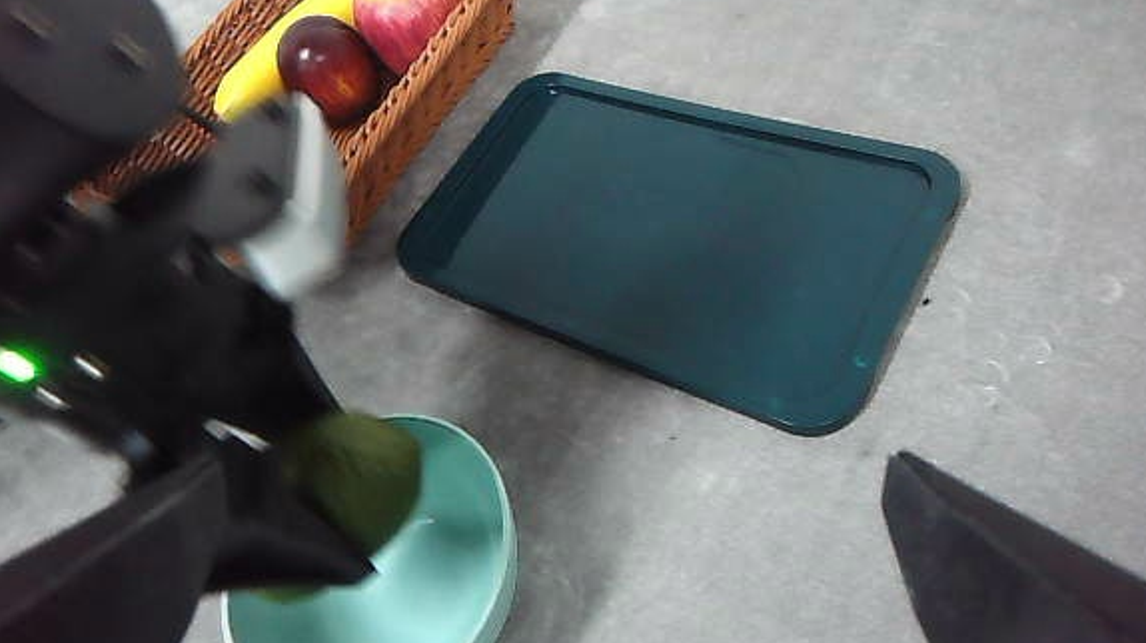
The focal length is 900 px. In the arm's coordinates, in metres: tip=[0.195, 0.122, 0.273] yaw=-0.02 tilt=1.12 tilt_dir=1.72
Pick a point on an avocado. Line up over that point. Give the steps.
Avocado: pixel (352, 474)
Spot straight below the gripper: below the picture
Gap right in the picture ~ -0.111 m
Gap up in the picture ~ 0.084 m
Picture right, in the arm's axes = (cos(yaw), sin(yaw)) = (cos(-0.02), sin(-0.02)) = (1.000, -0.020)
Picture up, in the arm's axes = (-sin(yaw), cos(yaw)) = (0.020, 1.000)
Move = gap right * picture right + gap up * picture up = -0.111 * (1.000, -0.020) + 0.084 * (0.020, 1.000) = (-0.109, 0.086) m
New position = tip + move = (0.195, 0.122) + (-0.109, 0.086) = (0.086, 0.208) m
Distance to move = sqrt((-0.109)**2 + 0.086**2) = 0.139 m
Lined up before the move (within 0.02 m)? 0.139 >= 0.02, so no
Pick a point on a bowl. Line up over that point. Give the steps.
Bowl: pixel (438, 628)
Spot straight below the gripper: below the picture
Gap right in the picture ~ -0.128 m
Gap up in the picture ~ 0.073 m
Picture right, in the arm's axes = (cos(yaw), sin(yaw)) = (cos(-0.02), sin(-0.02)) = (1.000, -0.020)
Picture up, in the arm's axes = (-sin(yaw), cos(yaw)) = (0.020, 1.000)
Move = gap right * picture right + gap up * picture up = -0.128 * (1.000, -0.020) + 0.073 * (0.020, 1.000) = (-0.127, 0.076) m
New position = tip + move = (0.195, 0.122) + (-0.127, 0.076) = (0.068, 0.198) m
Distance to move = sqrt((-0.127)**2 + 0.076**2) = 0.148 m
Lined up before the move (within 0.02 m)? 0.148 >= 0.02, so no
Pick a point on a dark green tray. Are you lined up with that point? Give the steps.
Dark green tray: pixel (687, 240)
Spot straight below the gripper: below the picture
Gap right in the picture ~ -0.006 m
Gap up in the picture ~ 0.253 m
Picture right, in the arm's axes = (cos(yaw), sin(yaw)) = (cos(-0.02), sin(-0.02)) = (1.000, -0.020)
Picture up, in the arm's axes = (-sin(yaw), cos(yaw)) = (0.020, 1.000)
Move = gap right * picture right + gap up * picture up = -0.006 * (1.000, -0.020) + 0.253 * (0.020, 1.000) = (-0.001, 0.253) m
New position = tip + move = (0.195, 0.122) + (-0.001, 0.253) = (0.194, 0.375) m
Distance to move = sqrt((-0.001)**2 + 0.253**2) = 0.253 m
Lined up (within 0.02 m)? 0.253 >= 0.02, so no
